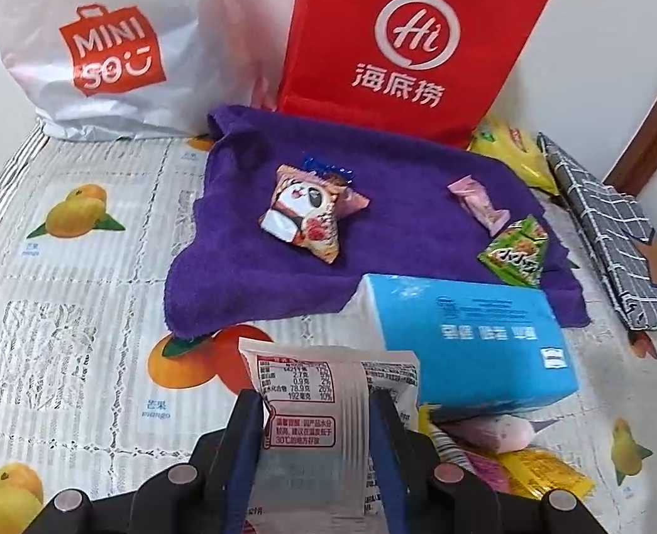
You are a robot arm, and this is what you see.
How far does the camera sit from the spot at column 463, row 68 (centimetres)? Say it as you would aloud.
Thirty-five centimetres
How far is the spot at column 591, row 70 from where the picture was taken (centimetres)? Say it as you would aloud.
Forty-seven centimetres
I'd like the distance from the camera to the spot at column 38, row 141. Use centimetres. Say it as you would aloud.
Thirty-two centimetres
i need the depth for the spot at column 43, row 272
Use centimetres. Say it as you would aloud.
Twenty-three centimetres
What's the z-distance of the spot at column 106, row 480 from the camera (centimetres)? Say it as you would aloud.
Sixteen centimetres
